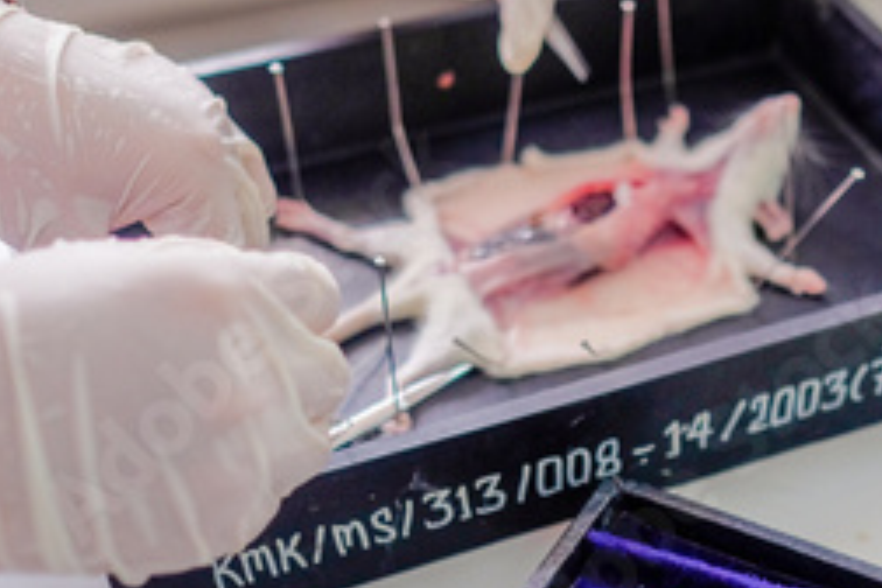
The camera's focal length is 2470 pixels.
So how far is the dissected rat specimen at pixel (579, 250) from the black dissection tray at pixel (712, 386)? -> 0.097 metres
